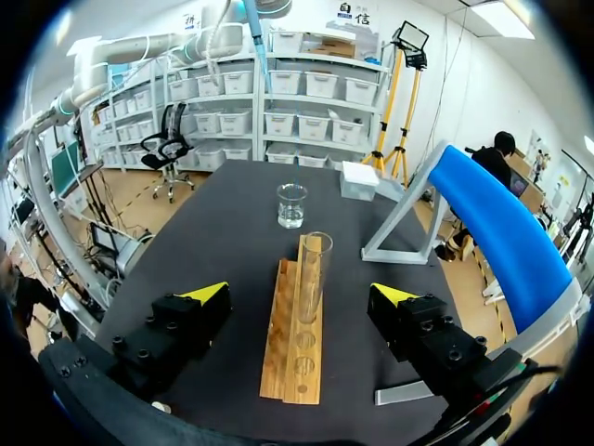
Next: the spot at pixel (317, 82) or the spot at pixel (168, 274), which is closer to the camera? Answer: the spot at pixel (168, 274)
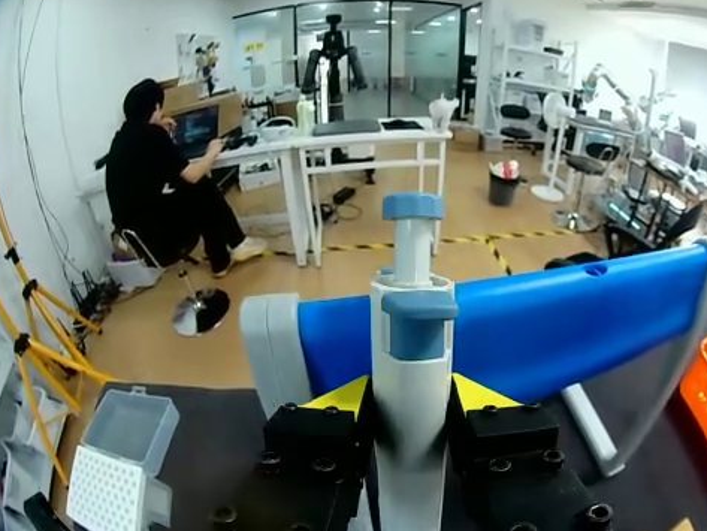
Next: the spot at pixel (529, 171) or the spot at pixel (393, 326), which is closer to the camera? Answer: the spot at pixel (393, 326)
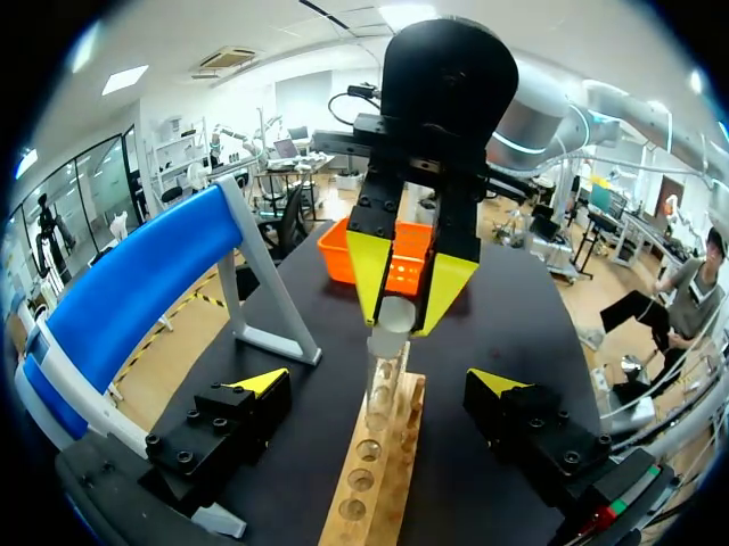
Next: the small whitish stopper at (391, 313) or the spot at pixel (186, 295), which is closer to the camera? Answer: the small whitish stopper at (391, 313)
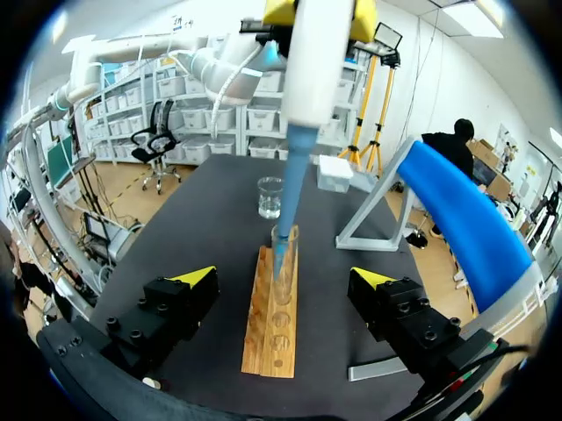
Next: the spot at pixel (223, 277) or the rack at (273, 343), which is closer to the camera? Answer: the rack at (273, 343)
